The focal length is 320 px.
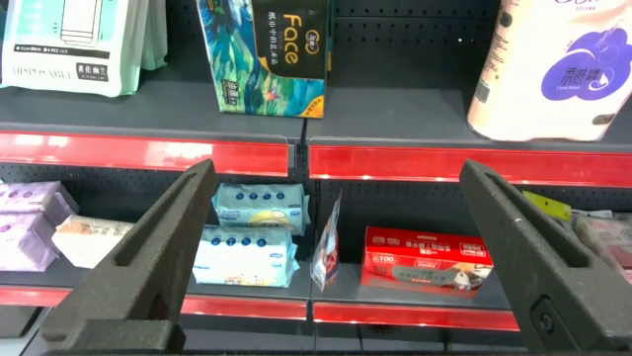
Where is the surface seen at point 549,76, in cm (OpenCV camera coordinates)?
(24.1, -11.2, 33.4)

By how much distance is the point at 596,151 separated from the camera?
0.378 meters

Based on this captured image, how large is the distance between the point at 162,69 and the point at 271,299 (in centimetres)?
46.8

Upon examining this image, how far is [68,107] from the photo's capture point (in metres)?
0.435

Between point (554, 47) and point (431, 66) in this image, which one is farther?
point (431, 66)

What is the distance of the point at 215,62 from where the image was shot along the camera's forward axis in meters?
0.381

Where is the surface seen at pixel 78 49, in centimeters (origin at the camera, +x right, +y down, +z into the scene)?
(-32.4, -18.6, 44.7)

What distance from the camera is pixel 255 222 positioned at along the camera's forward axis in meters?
0.719

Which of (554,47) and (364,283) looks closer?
(554,47)

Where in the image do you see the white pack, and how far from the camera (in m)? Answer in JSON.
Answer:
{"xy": [554, 69], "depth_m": 0.330}

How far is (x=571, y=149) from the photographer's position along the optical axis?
0.377 metres

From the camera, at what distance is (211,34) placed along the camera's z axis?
35.7 cm

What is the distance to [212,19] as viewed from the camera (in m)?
0.347

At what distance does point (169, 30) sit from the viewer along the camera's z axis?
1.923 feet

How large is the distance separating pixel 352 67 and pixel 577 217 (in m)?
0.700

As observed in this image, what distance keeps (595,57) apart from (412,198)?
0.469 meters

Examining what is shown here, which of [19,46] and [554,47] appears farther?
[19,46]

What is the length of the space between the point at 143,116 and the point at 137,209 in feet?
1.602
